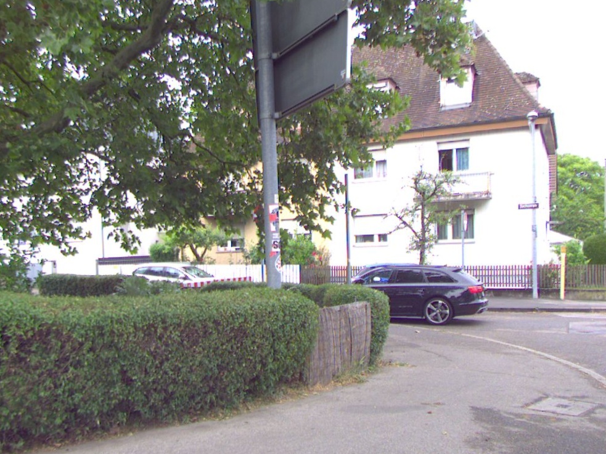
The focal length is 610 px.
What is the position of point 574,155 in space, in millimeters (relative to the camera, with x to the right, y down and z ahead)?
(30818, -7748, 75818)

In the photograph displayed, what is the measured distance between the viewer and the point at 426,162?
91.0 feet

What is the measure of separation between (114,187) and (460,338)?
695 centimetres

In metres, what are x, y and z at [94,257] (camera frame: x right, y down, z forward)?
(-12.26, 1.68, 34.76)

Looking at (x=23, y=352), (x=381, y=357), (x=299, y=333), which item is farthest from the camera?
(x=381, y=357)

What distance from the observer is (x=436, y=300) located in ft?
52.0

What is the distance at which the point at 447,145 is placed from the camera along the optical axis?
2759 centimetres

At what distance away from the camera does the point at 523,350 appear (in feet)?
33.2

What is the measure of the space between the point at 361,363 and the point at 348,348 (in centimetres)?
33

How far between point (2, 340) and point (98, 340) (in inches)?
26.1

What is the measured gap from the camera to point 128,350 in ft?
14.5

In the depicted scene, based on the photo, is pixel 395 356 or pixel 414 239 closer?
pixel 395 356

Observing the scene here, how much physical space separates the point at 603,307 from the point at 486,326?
686 centimetres

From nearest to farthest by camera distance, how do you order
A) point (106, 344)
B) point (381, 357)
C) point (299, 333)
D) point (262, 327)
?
1. point (106, 344)
2. point (262, 327)
3. point (299, 333)
4. point (381, 357)

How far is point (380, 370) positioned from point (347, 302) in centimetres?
106

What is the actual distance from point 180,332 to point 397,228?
23.9 meters

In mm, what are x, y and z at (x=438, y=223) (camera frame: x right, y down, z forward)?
(5761, -79, 27653)

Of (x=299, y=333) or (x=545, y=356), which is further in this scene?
(x=545, y=356)

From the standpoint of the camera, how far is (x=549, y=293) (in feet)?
72.7

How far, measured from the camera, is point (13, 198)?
1479cm

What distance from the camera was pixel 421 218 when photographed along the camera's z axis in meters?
27.8

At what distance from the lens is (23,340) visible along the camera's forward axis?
12.7ft

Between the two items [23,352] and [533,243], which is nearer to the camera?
[23,352]
